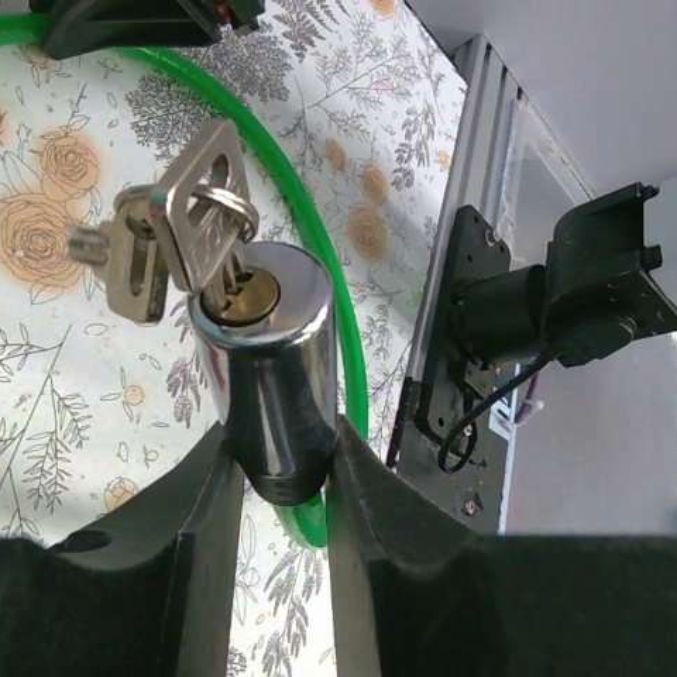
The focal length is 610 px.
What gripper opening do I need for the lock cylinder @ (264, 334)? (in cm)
2.3 cm.

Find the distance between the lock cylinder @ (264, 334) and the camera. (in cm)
9.3 cm.

